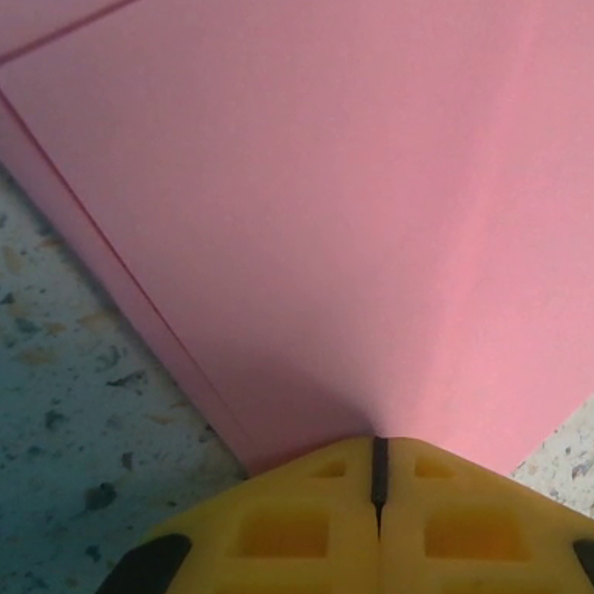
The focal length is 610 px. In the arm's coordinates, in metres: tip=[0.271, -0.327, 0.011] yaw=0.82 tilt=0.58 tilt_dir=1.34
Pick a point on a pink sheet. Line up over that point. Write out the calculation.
Pink sheet: pixel (363, 153)
Where the gripper would land: (372, 465)
Offset right in the image ~ -0.003 m
Offset up in the image ~ 0.048 m
Image right, in the arm's axes = (cos(yaw), sin(yaw)) = (cos(0.82), sin(0.82)) = (0.682, 0.731)
Image up, in the arm's axes = (-sin(yaw), cos(yaw)) = (-0.731, 0.682)
Move = offset right * image right + offset up * image up = -0.003 * (0.682, 0.731) + 0.048 * (-0.731, 0.682) = (-0.037, 0.031) m
New position = tip + move = (0.271, -0.327) + (-0.037, 0.031) = (0.234, -0.296) m
Length of the move = sqrt((-0.037)**2 + 0.031**2) = 0.048 m
Lined up already (within 0.02 m)? 0.048 >= 0.02, so no
